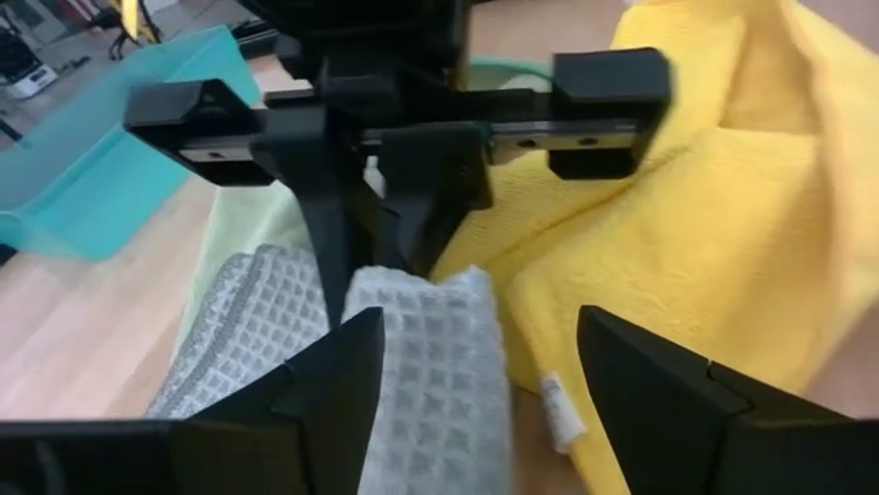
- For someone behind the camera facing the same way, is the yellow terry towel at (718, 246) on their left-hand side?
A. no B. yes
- A. no
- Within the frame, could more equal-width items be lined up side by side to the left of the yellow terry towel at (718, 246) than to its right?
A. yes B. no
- A. yes
